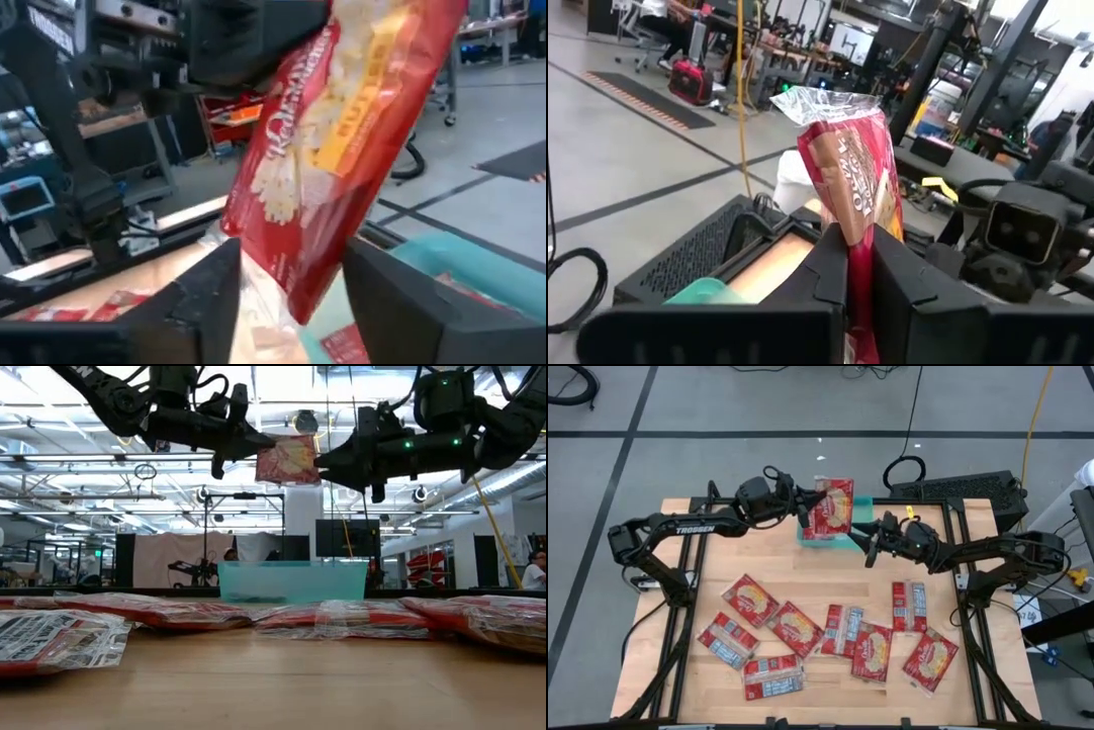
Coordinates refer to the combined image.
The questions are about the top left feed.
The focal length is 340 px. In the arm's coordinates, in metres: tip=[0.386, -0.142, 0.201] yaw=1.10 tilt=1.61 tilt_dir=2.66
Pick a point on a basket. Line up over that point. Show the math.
Basket: at (468, 266)
Spot straight below the gripper: (290, 251)
Gap right in the picture ≈ 0.158 m
Gap up in the picture ≈ 0.188 m (as if seen from straight overhead; perspective puts the point's pixel below the landing spot)
Picture right, in the arm's axes = (cos(yaw), sin(yaw)) = (cos(1.10), sin(1.10)) = (0.454, 0.891)
Picture up, in the arm's axes = (-sin(yaw), cos(yaw)) = (-0.891, 0.454)
Move = gap right * picture right + gap up * picture up = 0.158 * (0.454, 0.891) + 0.188 * (-0.891, 0.454) = (-0.096, 0.226) m
New position = tip + move = (0.386, -0.142) + (-0.096, 0.226) = (0.290, 0.084) m
Distance to move = sqrt((-0.096)^2 + 0.226^2) = 0.246 m
Lined up to begin with (within 0.02 m)? 0.246 >= 0.02, so no
